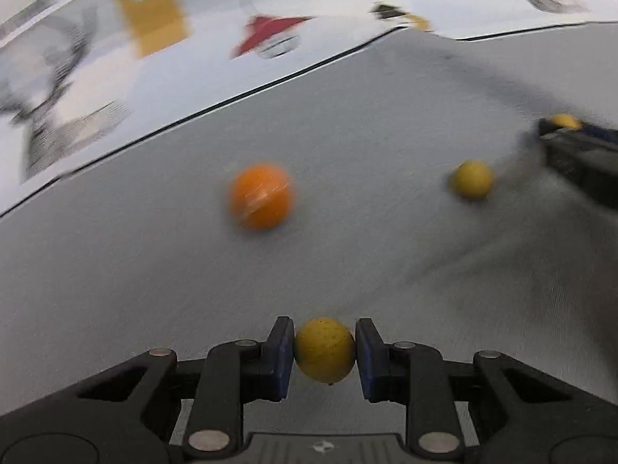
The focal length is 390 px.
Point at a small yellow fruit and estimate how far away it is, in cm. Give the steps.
Location: (325, 357)
Opposite edges: (325, 317), (325, 383)
Size in pixels = 383 - 317 = 66 px
Real size ≈ 2.3 cm
Distance = focal length · real size / size in pixels = 390 · 2.3 / 66 = 13.6 cm
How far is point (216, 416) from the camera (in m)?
0.068
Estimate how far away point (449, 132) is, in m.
0.263
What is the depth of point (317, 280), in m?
0.213
